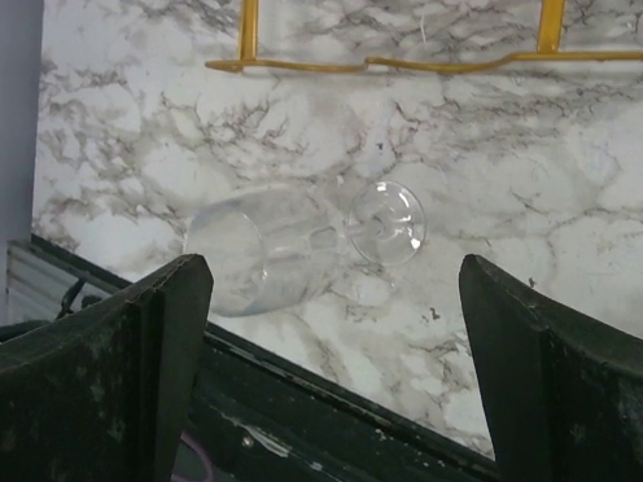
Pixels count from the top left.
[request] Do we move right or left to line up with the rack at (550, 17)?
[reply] Right, that's it.
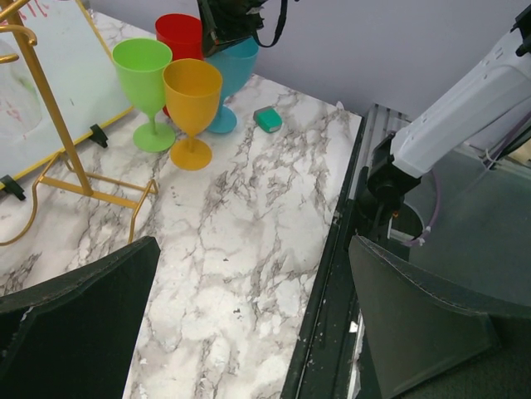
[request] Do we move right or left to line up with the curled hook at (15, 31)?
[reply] Left, that's it.
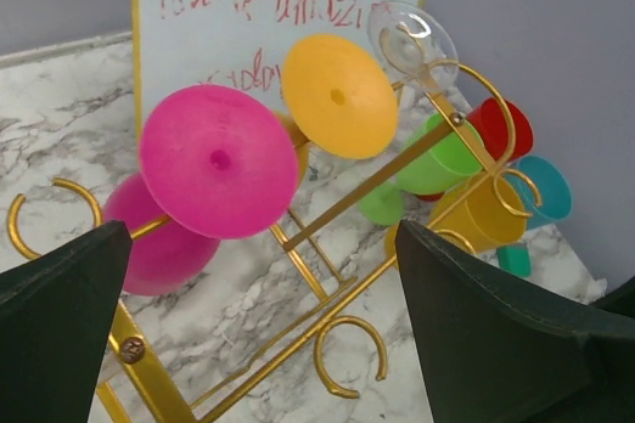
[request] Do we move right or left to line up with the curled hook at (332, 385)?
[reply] Right, that's it.
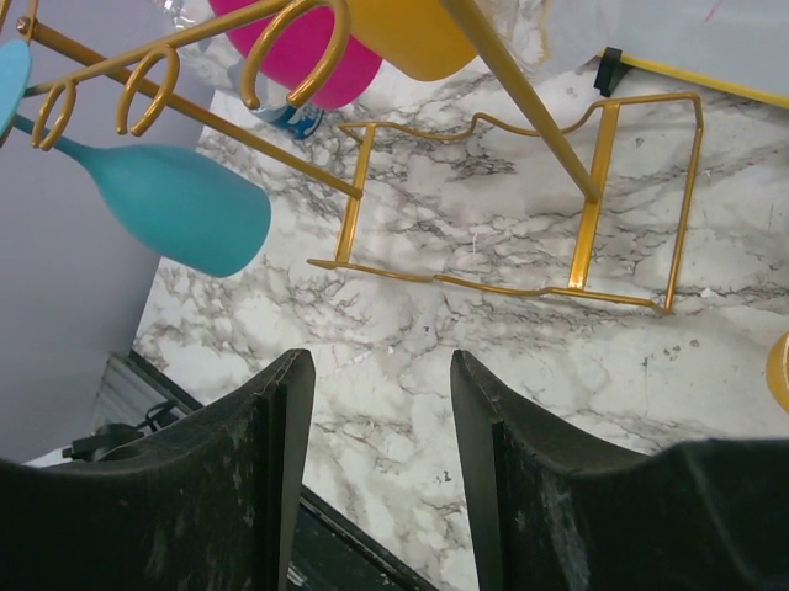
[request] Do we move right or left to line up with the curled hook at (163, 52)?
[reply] Left, that's it.
